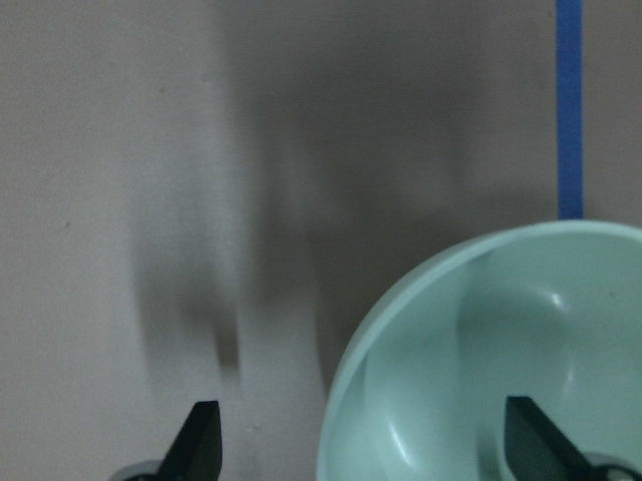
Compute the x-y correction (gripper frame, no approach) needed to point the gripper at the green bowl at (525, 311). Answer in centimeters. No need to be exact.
Aligning the claw with the green bowl at (525, 311) in the tool frame takes 6 cm right and 3 cm up.
